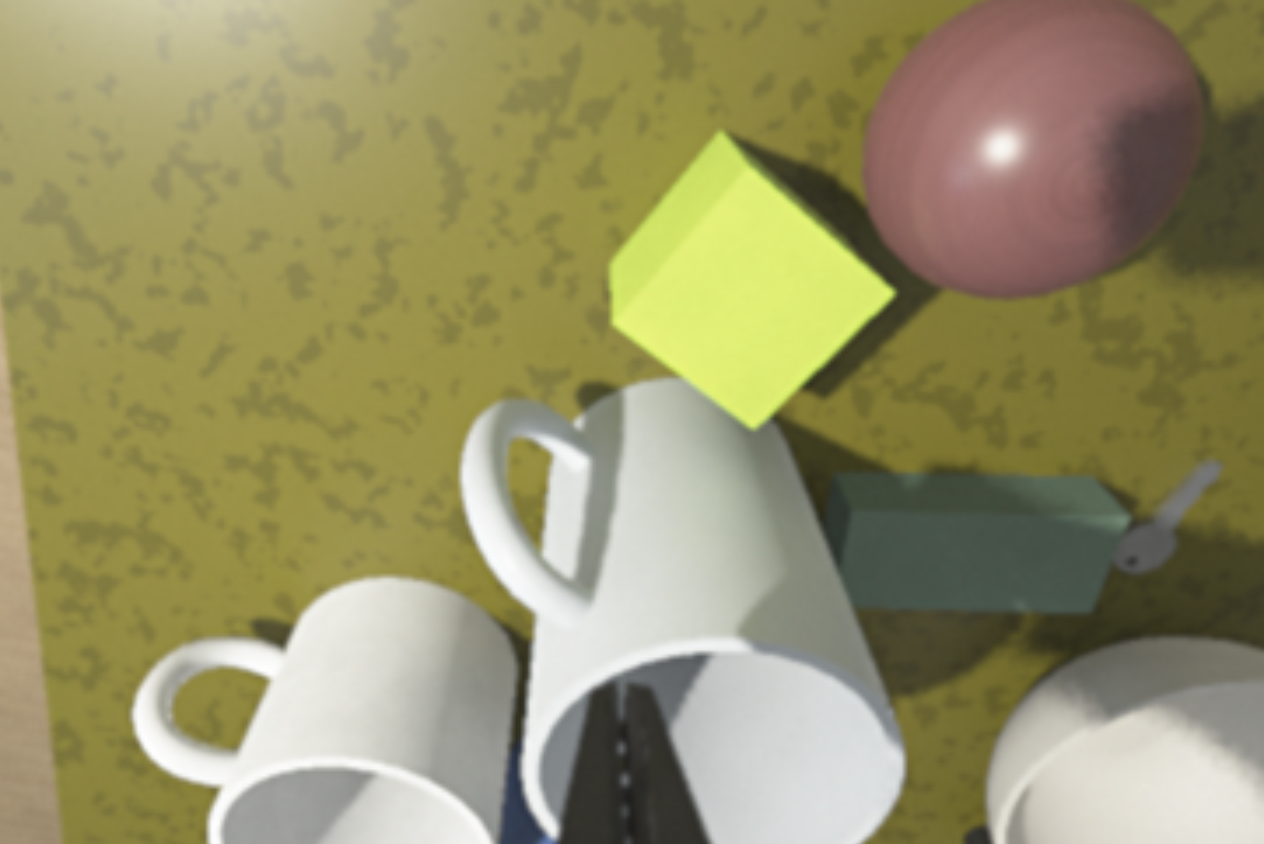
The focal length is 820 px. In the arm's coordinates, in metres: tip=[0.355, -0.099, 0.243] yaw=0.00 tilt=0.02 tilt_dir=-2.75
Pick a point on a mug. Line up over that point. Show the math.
Mug: pixel (681, 576)
Spot straight below the gripper: (608, 319)
Offset right in the picture ≈ 0.016 m
Offset up in the picture ≈ -0.020 m
Picture right, in the arm's axes = (cos(yaw), sin(yaw)) = (cos(0.00), sin(0.00)) = (1.000, 0.000)
Picture up, in the arm's axes = (-sin(yaw), cos(yaw)) = (0.000, 1.000)
Move = offset right × picture right + offset up × picture up = 0.016 × (1.000, 0.000) + (-0.020) × (0.000, 1.000) = (0.016, -0.020) m
Goal = tip + move = (0.355, -0.099) + (0.016, -0.020) = (0.371, -0.119) m
Distance to move = √(0.016² + (-0.020)²) = 0.026 m
Lined up to begin with (within 0.02 m)? 0.026 ≥ 0.02, so no
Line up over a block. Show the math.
Block: pixel (740, 285)
Spot straight below the gripper: (608, 319)
Offset right in the picture ≈ 0.029 m
Offset up in the picture ≈ 0.027 m
Picture right, in the arm's axes = (cos(yaw), sin(yaw)) = (cos(0.00), sin(0.00)) = (1.000, 0.000)
Picture up, in the arm's axes = (-sin(yaw), cos(yaw)) = (0.000, 1.000)
Move = offset right × picture right + offset up × picture up = 0.029 × (1.000, 0.000) + 0.027 × (0.000, 1.000) = (0.029, 0.027) m
Goal = tip + move = (0.355, -0.099) + (0.029, 0.027) = (0.384, -0.072) m
Distance to move = √(0.029² + 0.027²) = 0.040 m
Lined up to begin with (within 0.02 m)? 0.040 ≥ 0.02, so no
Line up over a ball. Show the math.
Ball: pixel (1031, 141)
Spot straight below the gripper: (608, 319)
Offset right in the picture ≈ 0.078 m
Offset up in the picture ≈ 0.064 m
Picture right, in the arm's axes = (cos(yaw), sin(yaw)) = (cos(0.00), sin(0.00)) = (1.000, 0.000)
Picture up, in the arm's axes = (-sin(yaw), cos(yaw)) = (0.000, 1.000)
Move = offset right × picture right + offset up × picture up = 0.078 × (1.000, 0.000) + 0.064 × (0.000, 1.000) = (0.078, 0.064) m
Goal = tip + move = (0.355, -0.099) + (0.078, 0.064) = (0.433, -0.035) m
Distance to move = √(0.078² + 0.064²) = 0.101 m
Lined up to begin with (within 0.02 m)? 0.101 ≥ 0.02, so no
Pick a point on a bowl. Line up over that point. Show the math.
Bowl: pixel (1185, 782)
Spot straight below the gripper: (608, 319)
Offset right in the picture ≈ 0.232 m
Offset up in the picture ≈ -0.178 m
Picture right, in the arm's axes = (cos(yaw), sin(yaw)) = (cos(0.00), sin(0.00)) = (1.000, 0.000)
Picture up, in the arm's axes = (-sin(yaw), cos(yaw)) = (0.000, 1.000)
Move = offset right × picture right + offset up × picture up = 0.232 × (1.000, 0.000) + (-0.178) × (0.000, 1.000) = (0.232, -0.178) m
Goal = tip + move = (0.355, -0.099) + (0.232, -0.178) = (0.587, -0.277) m
Distance to move = √(0.232² + (-0.178)²) = 0.292 m
Lined up to begin with (within 0.02 m)? 0.292 ≥ 0.02, so no
